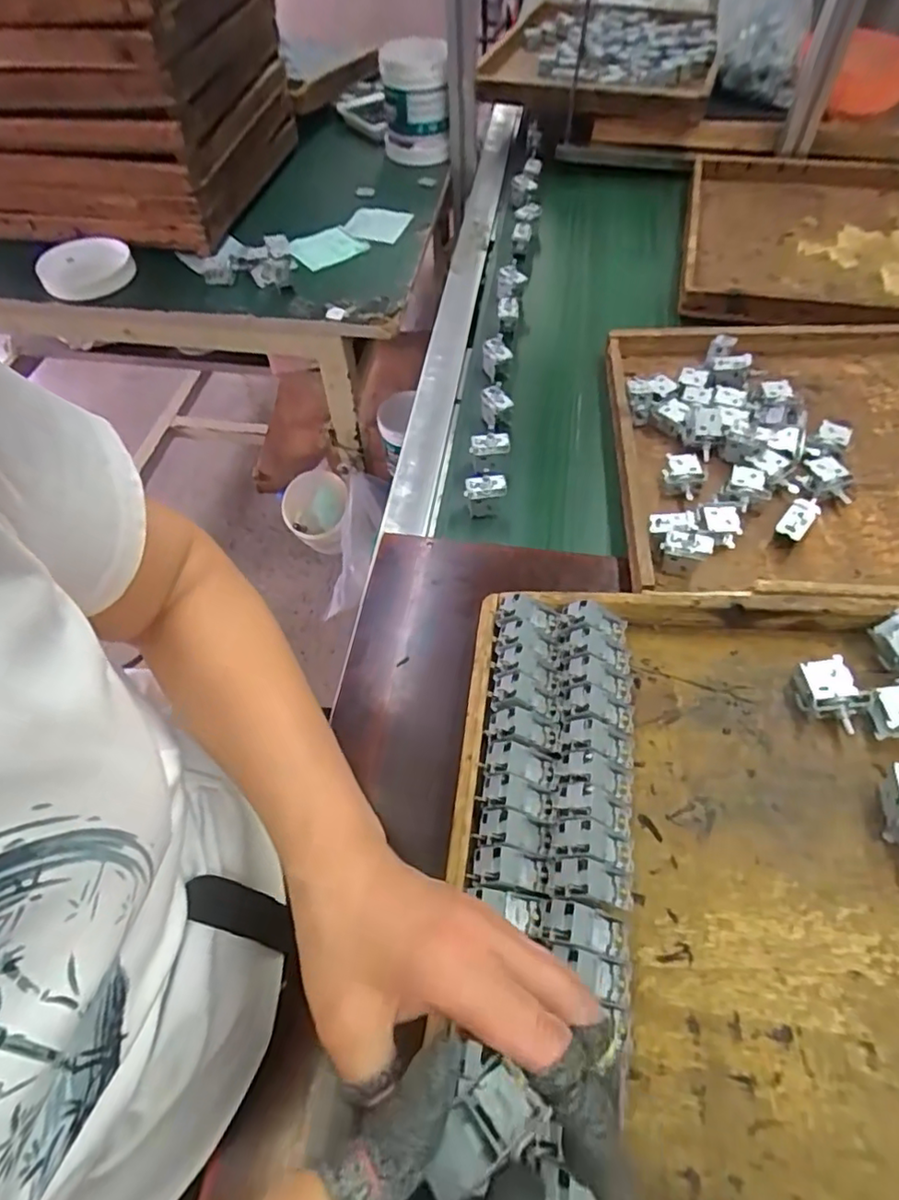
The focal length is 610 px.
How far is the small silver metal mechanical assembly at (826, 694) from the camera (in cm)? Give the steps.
Edge pixels: (793, 673), (866, 706)
Physical span ≈ 5.8 cm
Span in the image = √((866 − 793)² + (706 − 673)²) = 80 px
Depth = focal length × physical span ÷ span in the image = 610 × 5.8 ÷ 80 = 44.2 cm
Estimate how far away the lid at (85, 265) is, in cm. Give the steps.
Edge pixels: (38, 279), (134, 260)
Physical span ≈ 13.0 cm
Span in the image = √((134 − 38)² + (279 − 260)²) = 98 px
Depth = focal length × physical span ÷ span in the image = 610 × 13.0 ÷ 98 = 80.9 cm
